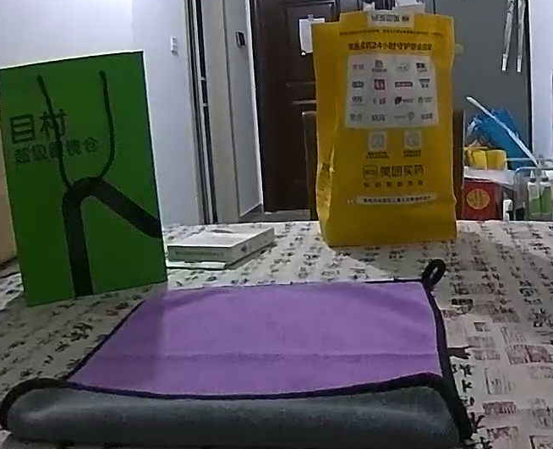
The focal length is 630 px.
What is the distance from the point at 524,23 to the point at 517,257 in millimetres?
2787

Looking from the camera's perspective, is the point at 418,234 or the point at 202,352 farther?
the point at 418,234

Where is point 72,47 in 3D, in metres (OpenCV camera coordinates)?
(-1.067, -0.952, 3.107)

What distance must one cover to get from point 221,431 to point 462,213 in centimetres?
201.2

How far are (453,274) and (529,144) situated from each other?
2756 mm

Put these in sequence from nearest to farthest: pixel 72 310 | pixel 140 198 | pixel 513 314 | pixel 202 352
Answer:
pixel 202 352 → pixel 513 314 → pixel 72 310 → pixel 140 198

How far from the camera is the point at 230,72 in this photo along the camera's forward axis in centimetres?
476.7

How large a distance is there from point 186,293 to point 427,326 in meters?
0.26

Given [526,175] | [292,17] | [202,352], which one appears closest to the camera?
[202,352]

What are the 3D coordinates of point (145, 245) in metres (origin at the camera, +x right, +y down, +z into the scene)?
(-0.151, 0.023, 0.715)

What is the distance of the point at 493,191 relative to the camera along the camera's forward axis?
2.21 meters

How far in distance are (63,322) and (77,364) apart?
0.444 feet

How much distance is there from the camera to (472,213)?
222.7cm

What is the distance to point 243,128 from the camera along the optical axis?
4966 millimetres

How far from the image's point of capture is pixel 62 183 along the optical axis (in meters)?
0.67

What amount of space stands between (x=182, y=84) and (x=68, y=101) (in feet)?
10.53

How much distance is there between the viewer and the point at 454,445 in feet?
1.09

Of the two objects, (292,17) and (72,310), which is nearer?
(72,310)

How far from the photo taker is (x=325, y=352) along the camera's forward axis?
1.566 feet

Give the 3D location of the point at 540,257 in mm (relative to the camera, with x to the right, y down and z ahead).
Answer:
(323, 34, 722)

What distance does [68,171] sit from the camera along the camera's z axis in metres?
0.67

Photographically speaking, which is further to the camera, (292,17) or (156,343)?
(292,17)

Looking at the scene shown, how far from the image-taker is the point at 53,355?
0.52 meters
